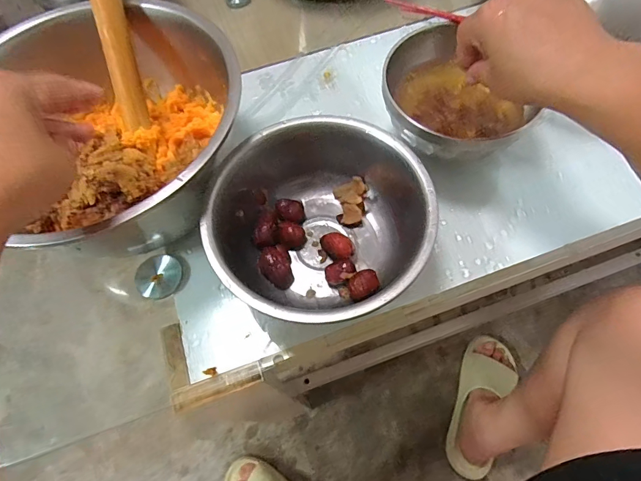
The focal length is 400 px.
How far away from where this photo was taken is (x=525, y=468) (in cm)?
75.6

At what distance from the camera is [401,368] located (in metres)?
0.816

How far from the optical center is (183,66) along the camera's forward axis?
0.426 m

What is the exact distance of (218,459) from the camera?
2.562 ft

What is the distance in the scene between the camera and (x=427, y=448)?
0.769 m

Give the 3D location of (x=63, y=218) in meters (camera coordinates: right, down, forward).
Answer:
(-0.239, -0.020, 0.369)

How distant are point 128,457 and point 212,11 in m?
0.826

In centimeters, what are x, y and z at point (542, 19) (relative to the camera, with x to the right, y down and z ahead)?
(14.8, -14.7, 26.4)

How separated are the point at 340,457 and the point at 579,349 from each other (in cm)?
48.9

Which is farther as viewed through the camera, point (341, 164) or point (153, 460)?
point (153, 460)

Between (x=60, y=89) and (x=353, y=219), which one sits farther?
(x=353, y=219)

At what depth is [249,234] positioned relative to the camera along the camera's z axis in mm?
377

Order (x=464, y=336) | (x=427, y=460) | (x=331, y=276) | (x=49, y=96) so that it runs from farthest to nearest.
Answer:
(x=464, y=336) > (x=427, y=460) > (x=331, y=276) > (x=49, y=96)

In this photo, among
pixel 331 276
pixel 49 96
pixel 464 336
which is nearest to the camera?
pixel 49 96

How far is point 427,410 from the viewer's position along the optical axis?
0.789m

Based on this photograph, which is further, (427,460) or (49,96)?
(427,460)

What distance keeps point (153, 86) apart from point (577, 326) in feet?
2.006

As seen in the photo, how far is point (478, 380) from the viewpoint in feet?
2.562

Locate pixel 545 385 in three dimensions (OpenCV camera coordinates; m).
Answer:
(0.313, 0.201, 0.548)

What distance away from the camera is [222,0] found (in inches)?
22.24

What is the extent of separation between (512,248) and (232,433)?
26.42 inches

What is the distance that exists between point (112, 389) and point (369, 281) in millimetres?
780

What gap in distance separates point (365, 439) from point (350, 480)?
0.256 ft
